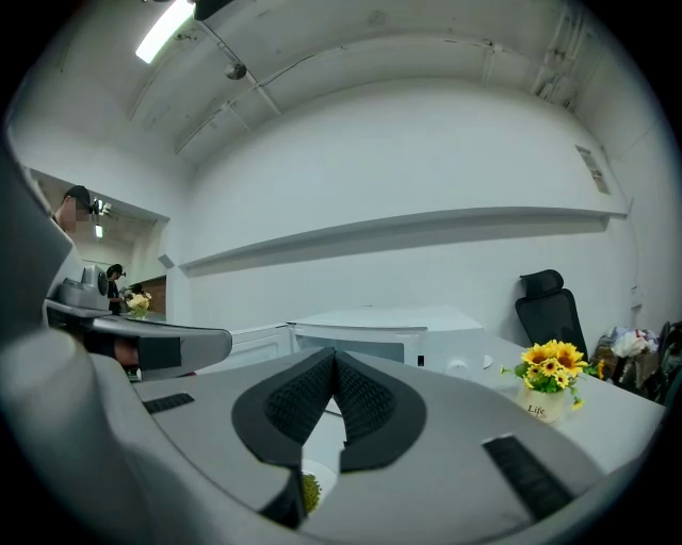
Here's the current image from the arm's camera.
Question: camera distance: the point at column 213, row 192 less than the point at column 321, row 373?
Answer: No.

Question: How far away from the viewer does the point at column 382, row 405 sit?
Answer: 5.4 centimetres.

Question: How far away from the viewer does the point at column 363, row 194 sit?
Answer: 92.5 centimetres.

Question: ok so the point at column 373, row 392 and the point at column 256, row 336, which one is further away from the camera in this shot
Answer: The point at column 256, row 336.

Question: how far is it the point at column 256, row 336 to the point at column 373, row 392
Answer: 34.8 centimetres.

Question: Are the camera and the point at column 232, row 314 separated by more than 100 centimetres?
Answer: Yes.

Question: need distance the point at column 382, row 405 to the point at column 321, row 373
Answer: 3.9 centimetres.

